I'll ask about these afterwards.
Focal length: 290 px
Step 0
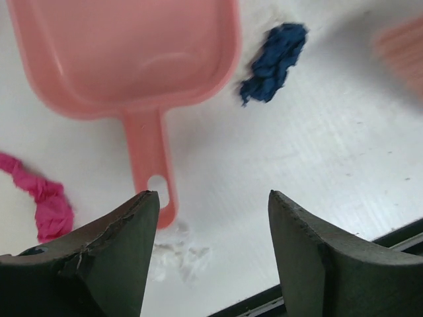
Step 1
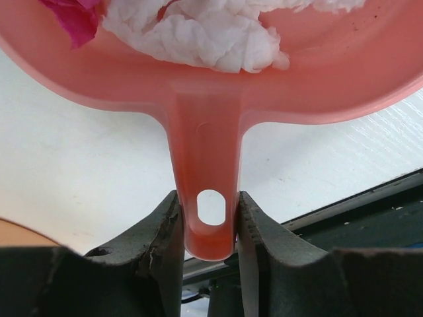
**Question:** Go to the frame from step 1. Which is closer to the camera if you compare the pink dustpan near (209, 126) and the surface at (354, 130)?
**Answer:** the pink dustpan near (209, 126)

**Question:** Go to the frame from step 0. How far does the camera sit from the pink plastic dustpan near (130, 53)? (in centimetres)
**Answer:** 20.4cm

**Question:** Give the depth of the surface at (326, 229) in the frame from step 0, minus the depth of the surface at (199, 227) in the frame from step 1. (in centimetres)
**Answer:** -3.4cm

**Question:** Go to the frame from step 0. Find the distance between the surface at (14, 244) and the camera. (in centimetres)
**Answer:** 25.8cm

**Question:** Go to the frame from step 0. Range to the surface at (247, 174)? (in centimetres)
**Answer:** 23.1cm

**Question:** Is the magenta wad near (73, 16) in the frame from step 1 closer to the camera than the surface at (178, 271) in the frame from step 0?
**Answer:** yep

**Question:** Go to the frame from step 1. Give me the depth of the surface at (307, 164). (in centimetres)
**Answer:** 16.6cm

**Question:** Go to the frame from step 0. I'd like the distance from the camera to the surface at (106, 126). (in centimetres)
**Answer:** 22.1cm

